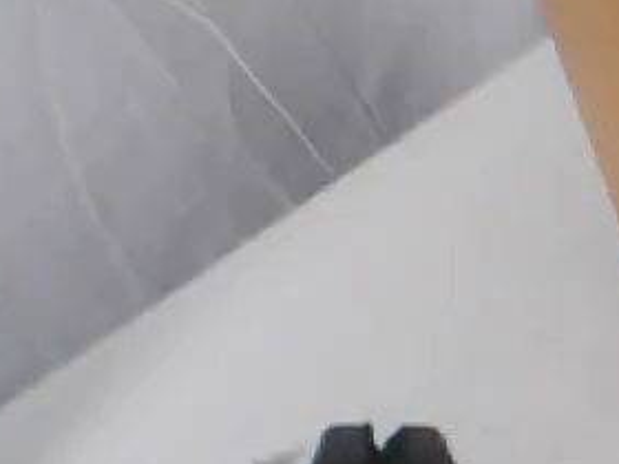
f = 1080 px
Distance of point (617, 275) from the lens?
51.0cm
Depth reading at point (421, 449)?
10.9cm
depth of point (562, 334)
50.1cm
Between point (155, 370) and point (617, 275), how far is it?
28.8cm
